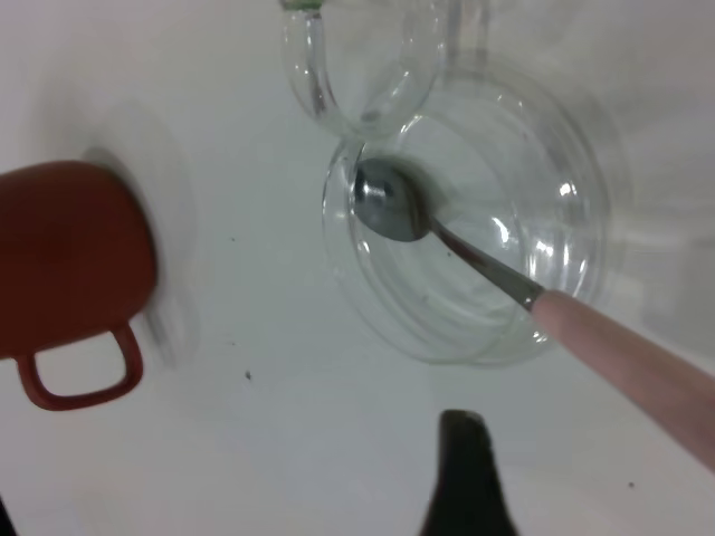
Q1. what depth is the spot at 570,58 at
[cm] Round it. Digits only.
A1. 16

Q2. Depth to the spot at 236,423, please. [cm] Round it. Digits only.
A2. 34

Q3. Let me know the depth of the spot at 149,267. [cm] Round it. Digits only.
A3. 34

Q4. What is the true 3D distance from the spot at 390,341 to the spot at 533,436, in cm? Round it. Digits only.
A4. 6

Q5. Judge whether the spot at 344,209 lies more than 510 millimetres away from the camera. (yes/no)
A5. no

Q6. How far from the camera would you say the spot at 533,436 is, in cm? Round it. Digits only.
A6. 21

